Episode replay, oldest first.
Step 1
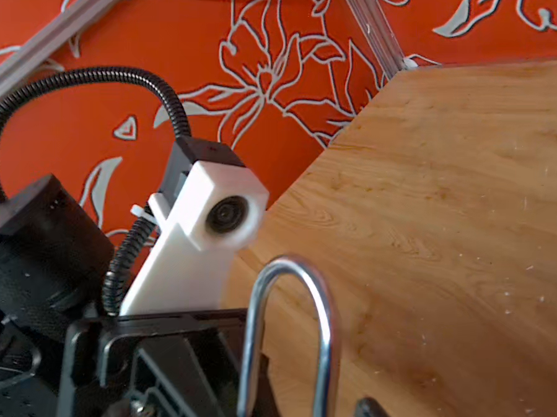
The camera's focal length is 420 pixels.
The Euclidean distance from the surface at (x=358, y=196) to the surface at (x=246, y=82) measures 28.8 cm.
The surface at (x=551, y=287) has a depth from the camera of 38.1 cm.
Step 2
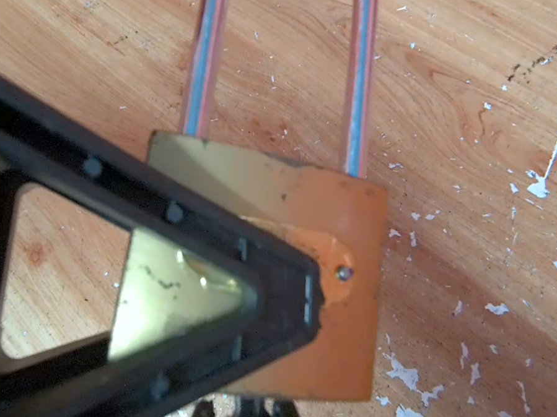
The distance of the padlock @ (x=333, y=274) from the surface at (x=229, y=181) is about 2.9 cm.
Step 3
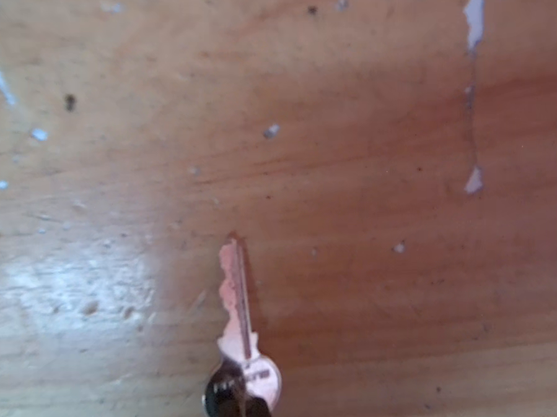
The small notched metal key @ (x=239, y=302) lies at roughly 10.3 cm from the camera.
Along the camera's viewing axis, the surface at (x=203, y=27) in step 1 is 68.3 cm out.
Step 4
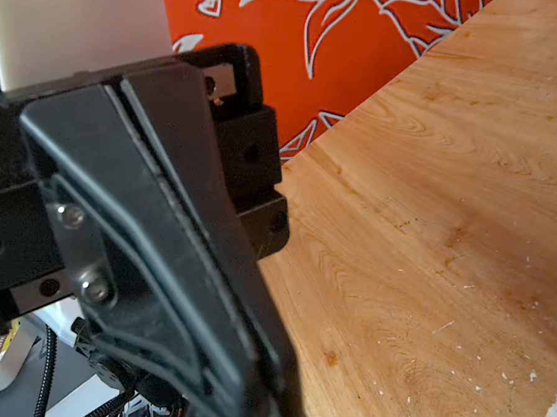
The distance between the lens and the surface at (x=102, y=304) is 10.6 cm.
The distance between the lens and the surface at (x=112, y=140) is 8.2 cm.
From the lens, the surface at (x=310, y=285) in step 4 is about 49.1 cm away.
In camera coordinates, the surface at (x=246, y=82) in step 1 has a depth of 74.0 cm.
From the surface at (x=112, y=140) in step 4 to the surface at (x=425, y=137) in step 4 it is 53.7 cm.
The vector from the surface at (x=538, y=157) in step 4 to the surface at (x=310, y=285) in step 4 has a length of 27.0 cm.
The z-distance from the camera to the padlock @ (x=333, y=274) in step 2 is 9.1 cm.
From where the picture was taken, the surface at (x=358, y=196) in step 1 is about 62.6 cm away.
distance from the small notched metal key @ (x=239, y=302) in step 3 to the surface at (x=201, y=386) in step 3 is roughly 2.4 cm
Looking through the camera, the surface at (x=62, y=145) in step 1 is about 62.2 cm away.
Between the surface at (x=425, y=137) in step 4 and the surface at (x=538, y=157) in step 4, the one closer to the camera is the surface at (x=538, y=157) in step 4.
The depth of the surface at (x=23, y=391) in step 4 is 64.2 cm.
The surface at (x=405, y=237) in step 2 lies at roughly 25.6 cm from the camera.
